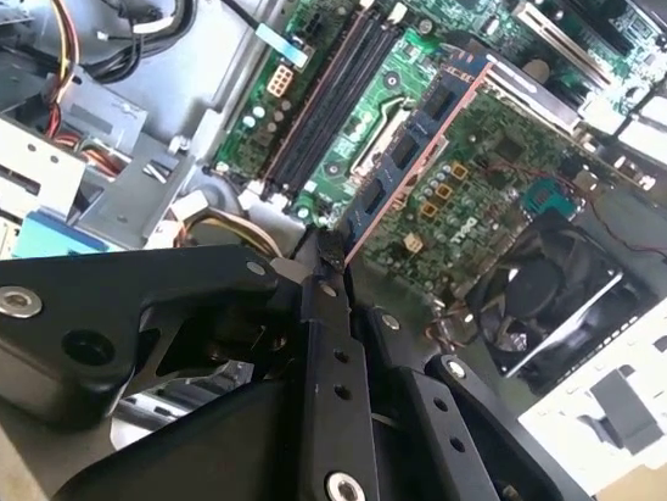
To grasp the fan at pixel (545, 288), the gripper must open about 9.4 centimeters.
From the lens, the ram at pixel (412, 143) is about 14.9 centimeters away.
